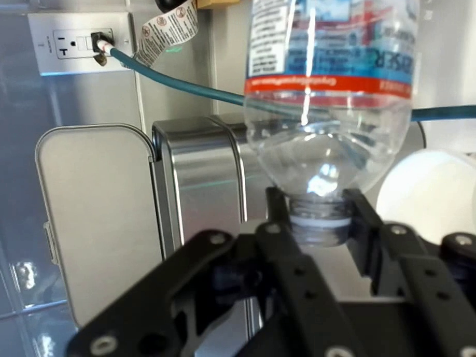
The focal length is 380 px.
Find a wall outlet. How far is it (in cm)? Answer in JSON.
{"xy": [61, 29], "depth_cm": 43.8}
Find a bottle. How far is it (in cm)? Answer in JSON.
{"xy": [329, 109], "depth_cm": 14.0}
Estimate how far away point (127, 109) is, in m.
0.500
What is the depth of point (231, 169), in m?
0.269
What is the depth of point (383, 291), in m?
0.119
